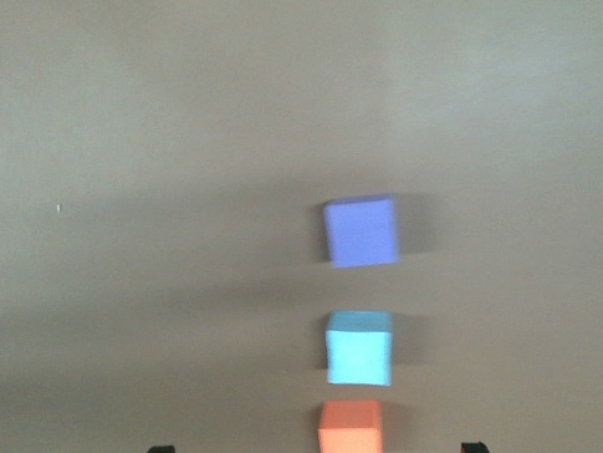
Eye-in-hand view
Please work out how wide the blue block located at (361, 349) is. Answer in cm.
6.8 cm
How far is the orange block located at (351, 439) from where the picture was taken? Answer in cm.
52.5 cm
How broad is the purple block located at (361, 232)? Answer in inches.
2.5 in
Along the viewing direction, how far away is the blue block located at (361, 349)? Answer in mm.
501 mm
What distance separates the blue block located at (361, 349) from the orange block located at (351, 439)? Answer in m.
0.106 m
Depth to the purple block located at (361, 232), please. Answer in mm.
451 mm
